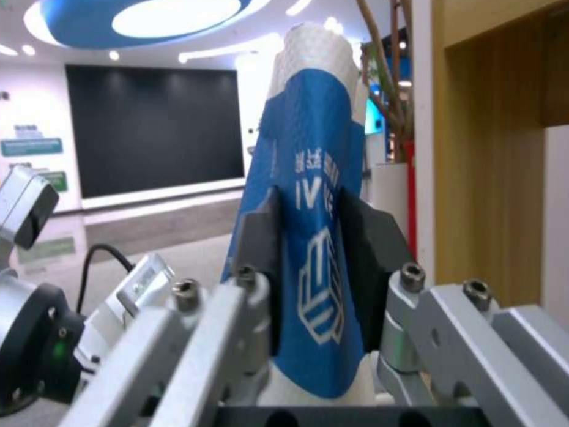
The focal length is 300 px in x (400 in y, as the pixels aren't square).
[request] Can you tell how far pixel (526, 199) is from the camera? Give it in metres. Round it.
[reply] 0.64
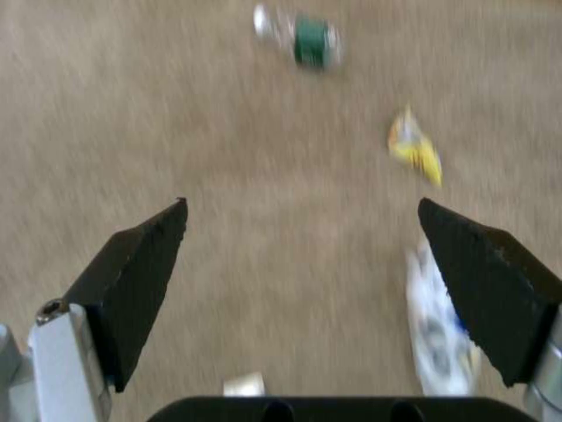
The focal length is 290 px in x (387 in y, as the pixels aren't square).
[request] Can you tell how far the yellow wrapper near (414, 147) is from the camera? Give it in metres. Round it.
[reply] 0.43
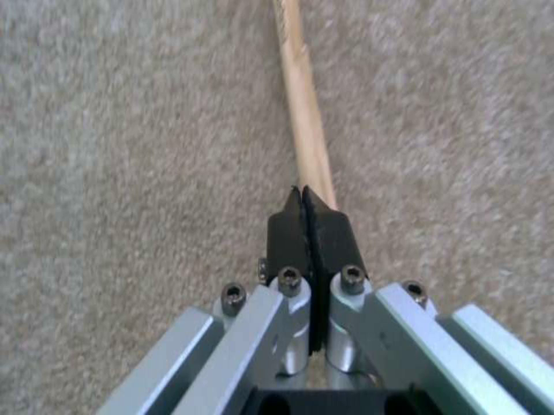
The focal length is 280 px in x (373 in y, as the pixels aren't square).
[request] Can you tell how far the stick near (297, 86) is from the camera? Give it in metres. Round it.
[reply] 0.15
